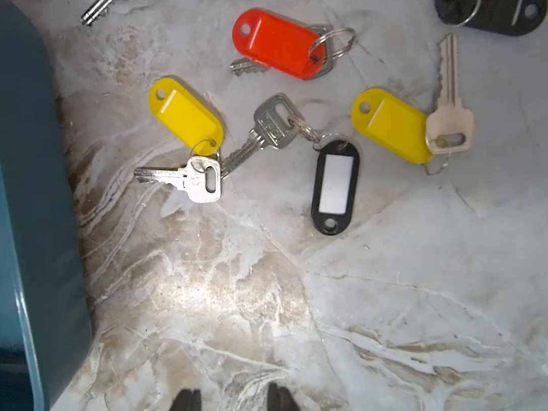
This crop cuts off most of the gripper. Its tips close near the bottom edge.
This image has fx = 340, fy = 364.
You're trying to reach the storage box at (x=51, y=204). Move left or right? left
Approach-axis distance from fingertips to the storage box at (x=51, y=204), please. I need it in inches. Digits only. 3.9
